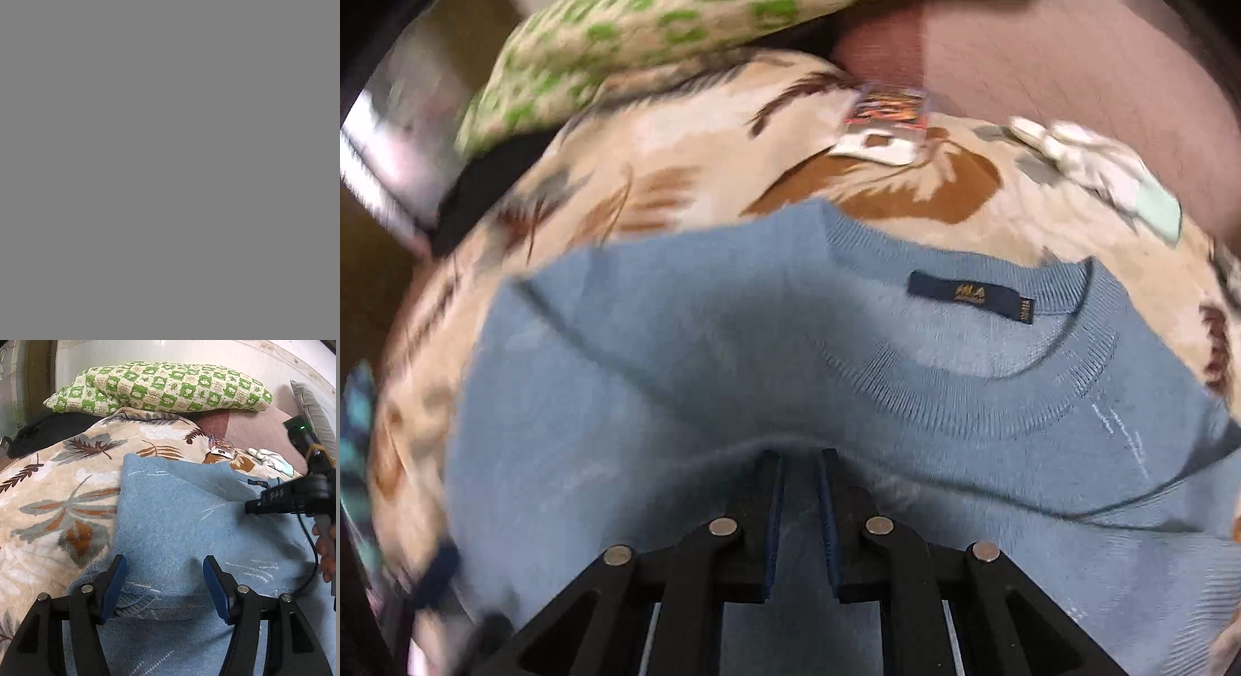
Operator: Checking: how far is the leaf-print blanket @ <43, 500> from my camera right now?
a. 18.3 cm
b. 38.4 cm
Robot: a
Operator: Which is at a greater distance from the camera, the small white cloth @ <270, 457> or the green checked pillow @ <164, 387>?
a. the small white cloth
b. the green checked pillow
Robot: a
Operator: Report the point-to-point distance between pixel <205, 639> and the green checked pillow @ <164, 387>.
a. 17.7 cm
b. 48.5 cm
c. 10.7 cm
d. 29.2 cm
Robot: b
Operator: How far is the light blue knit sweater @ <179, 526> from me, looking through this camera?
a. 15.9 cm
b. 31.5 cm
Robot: a
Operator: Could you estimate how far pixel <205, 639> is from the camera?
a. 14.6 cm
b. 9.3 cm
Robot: b
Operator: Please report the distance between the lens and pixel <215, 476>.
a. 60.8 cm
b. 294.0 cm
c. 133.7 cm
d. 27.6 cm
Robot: d
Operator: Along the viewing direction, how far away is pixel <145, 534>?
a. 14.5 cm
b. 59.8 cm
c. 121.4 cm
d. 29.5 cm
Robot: a
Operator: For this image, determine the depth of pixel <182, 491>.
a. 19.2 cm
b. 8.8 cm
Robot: a
